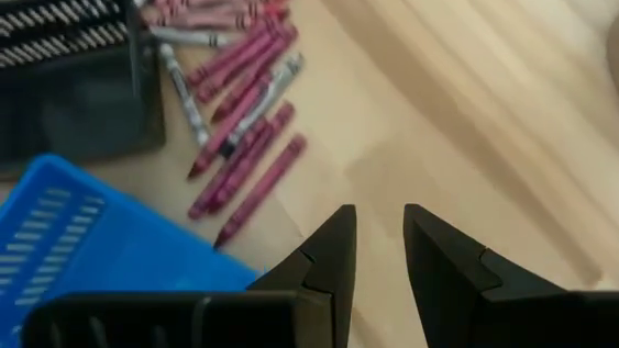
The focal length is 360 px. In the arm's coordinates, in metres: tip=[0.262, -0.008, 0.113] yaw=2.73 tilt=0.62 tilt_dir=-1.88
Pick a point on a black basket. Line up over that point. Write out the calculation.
Black basket: pixel (81, 111)
Where the gripper would land: (381, 234)
Offset right in the image ~ -0.218 m
Offset up in the image ~ 0.086 m
Image right, in the arm's axes = (cos(yaw), sin(yaw)) = (cos(2.73), sin(2.73)) = (-0.916, 0.400)
Image up, in the arm's axes = (-sin(yaw), cos(yaw)) = (-0.400, -0.916)
Move = offset right * image right + offset up * image up = -0.218 * (-0.916, 0.400) + 0.086 * (-0.400, -0.916) = (0.165, -0.166) m
Goal = tip + move = (0.262, -0.008) + (0.165, -0.166) = (0.427, -0.174) m
Distance to move = sqrt(0.165**2 + (-0.166)**2) = 0.234 m
Already lined up (within 0.02 m)? 0.234 >= 0.02, so no
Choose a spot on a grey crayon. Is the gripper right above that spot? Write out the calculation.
Grey crayon: pixel (167, 54)
Where the gripper would land: (381, 234)
Offset right in the image ~ -0.154 m
Offset up in the image ~ 0.128 m
Image right, in the arm's axes = (cos(yaw), sin(yaw)) = (cos(2.73), sin(2.73)) = (-0.916, 0.400)
Image up, in the arm's axes = (-sin(yaw), cos(yaw)) = (-0.400, -0.916)
Move = offset right * image right + offset up * image up = -0.154 * (-0.916, 0.400) + 0.128 * (-0.400, -0.916) = (0.090, -0.179) m
Goal = tip + move = (0.262, -0.008) + (0.090, -0.179) = (0.352, -0.187) m
Distance to move = sqrt(0.090**2 + (-0.179)**2) = 0.200 m
Lined up (within 0.02 m)? 0.200 >= 0.02, so no
